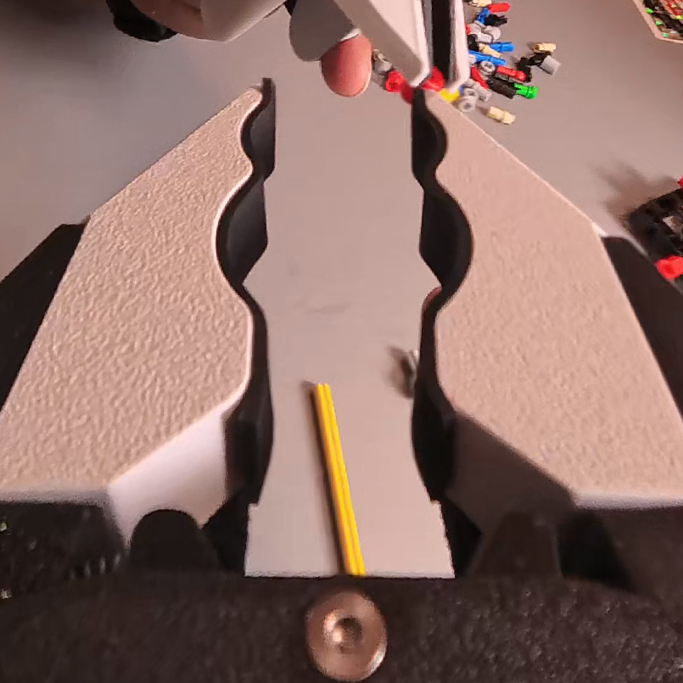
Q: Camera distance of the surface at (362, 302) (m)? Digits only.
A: 0.237
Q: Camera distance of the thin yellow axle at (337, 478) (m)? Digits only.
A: 0.204
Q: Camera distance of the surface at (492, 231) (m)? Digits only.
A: 0.094
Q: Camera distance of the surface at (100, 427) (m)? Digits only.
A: 0.073
